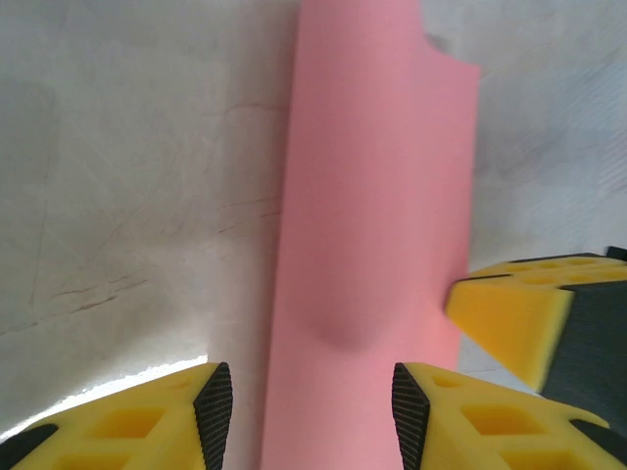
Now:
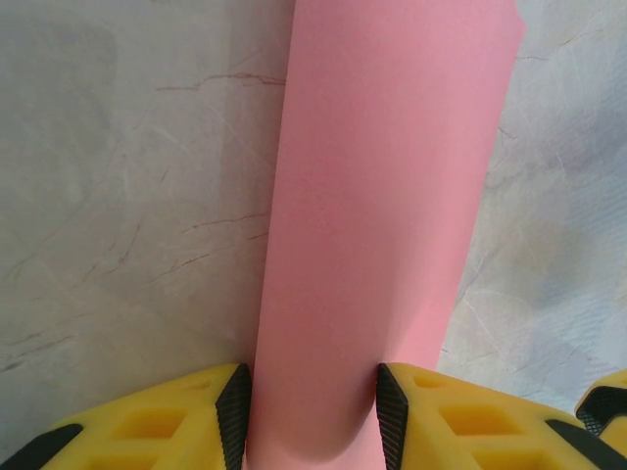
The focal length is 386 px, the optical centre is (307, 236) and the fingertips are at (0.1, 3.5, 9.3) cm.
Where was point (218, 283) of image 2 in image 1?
[240, 248]
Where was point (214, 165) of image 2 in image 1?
[237, 163]
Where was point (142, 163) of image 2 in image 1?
[193, 162]
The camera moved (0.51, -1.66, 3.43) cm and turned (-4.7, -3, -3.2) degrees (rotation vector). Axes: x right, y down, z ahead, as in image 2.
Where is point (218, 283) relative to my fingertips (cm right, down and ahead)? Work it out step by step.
Match in image 1: (240, 248)
Lens distortion: small
Without the rotation = (240, 248) rotated by (4.7, 3, 3.2) degrees = (261, 213)
Parallax in y = 213 - 283 = -70 px
Pixels from centre = 213 - 236 = -23 px
Depth = (focal length * move down - pixels from centre * move ahead) / parallax = (386 * (-1.66) - (-23) * 3.43) / (-70) = (-640.76 - (-78.89)) / (-70) = -561.87 / (-70) = 8.0 cm
Right of the camera = (x - centre x) * depth / focal length = (218 - 307) * 8.0 / 386 = -1.8 cm
Down from the camera = (y - centre y) * depth / focal length = (283 - 236) * 8.0 / 386 = 1.0 cm
From the fingertips = (right, down, depth) - fingertips = (-1.8, 1.0, 8.0) - (0.1, 3.5, 9.3) = (-1.9, -2.5, -1.3) cm
Between the fingers? no
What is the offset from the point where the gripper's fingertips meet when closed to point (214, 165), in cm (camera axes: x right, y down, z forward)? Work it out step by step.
Match in image 1: (237, 163)
Lens distortion: small
Without the rotation = (237, 163) rotated by (4.7, 3, 3.2) degrees = (262, 127)
Parallax in x = 262 - 214 = 48 px
Pixels from centre = 262 - 307 = -45 px
Depth = (focal length * move right - pixels from centre * move ahead) / parallax = (386 * 0.51 - (-45) * 3.43) / 48 = (196.86 - (-154.35)) / 48 = 351.21 / 48 = 7.3 cm
Right of the camera = (x - centre x) * depth / focal length = (214 - 307) * 7.3 / 386 = -1.8 cm
Down from the camera = (y - centre y) * depth / focal length = (165 - 236) * 7.3 / 386 = -1.3 cm
From the fingertips = (right, down, depth) - fingertips = (-1.8, -1.3, 7.3) - (0.1, 3.5, 9.3) = (-1.9, -4.8, -2.0) cm
Between the fingers? no
